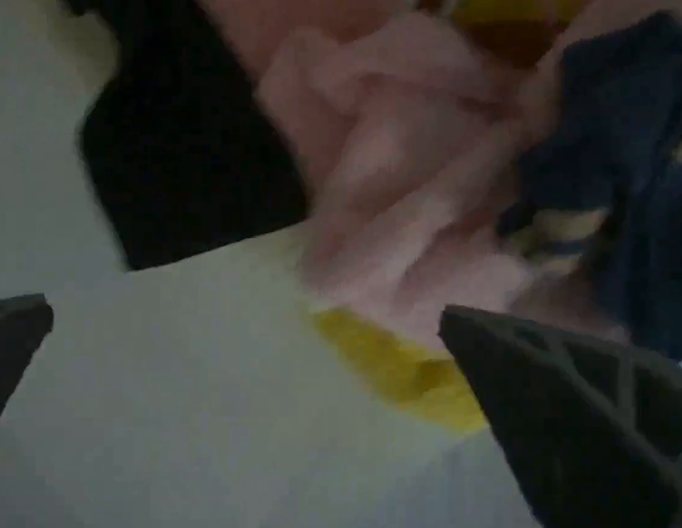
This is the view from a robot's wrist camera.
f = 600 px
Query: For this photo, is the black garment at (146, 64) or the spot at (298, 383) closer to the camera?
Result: the black garment at (146, 64)
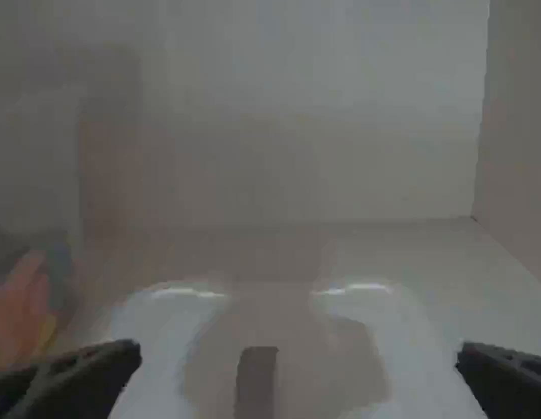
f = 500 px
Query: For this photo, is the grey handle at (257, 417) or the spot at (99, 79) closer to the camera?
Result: the grey handle at (257, 417)
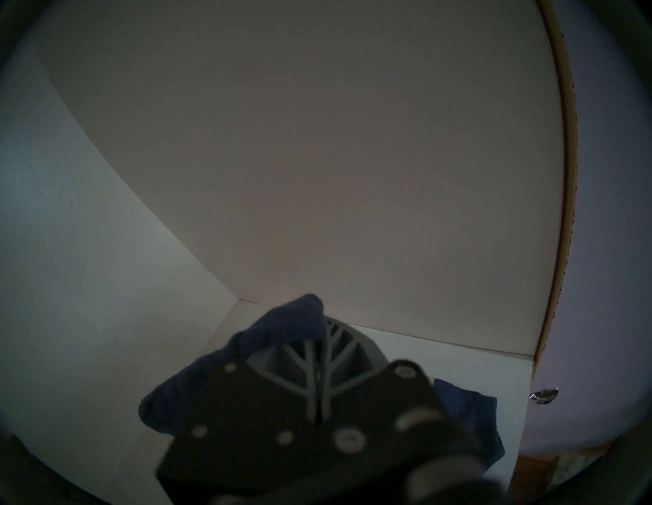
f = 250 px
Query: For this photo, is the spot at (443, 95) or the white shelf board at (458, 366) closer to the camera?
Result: the spot at (443, 95)
